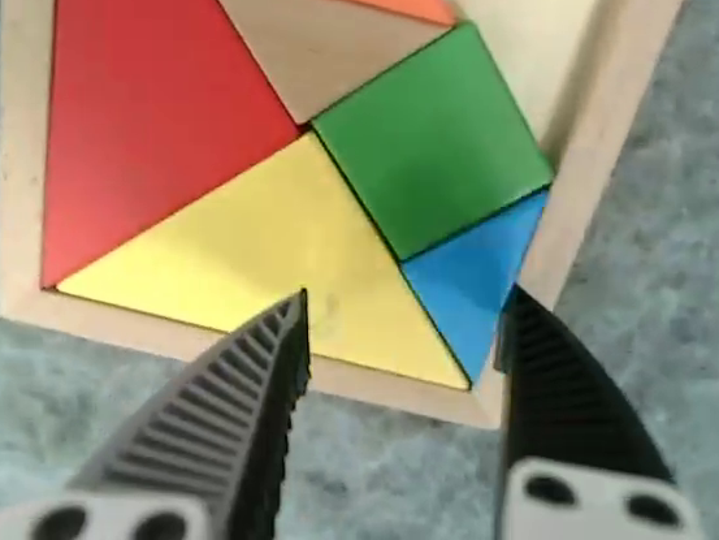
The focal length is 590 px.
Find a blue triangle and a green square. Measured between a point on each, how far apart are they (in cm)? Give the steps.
Blue triangle: pixel (460, 279), depth ~ 11.7 cm
Green square: pixel (434, 146), depth ~ 10.8 cm
Difference in the image plane ~ 2.6 cm
Depth difference = 11.7 - 10.8 = 0.9 cm
Straight-line distance = sqrt(difference in the image plane**2 + depth difference**2) = sqrt(2.6**2 + 0.9**2) = 2.8 cm
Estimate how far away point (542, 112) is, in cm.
11.0
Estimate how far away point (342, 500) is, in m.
0.160
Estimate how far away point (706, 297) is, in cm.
13.3
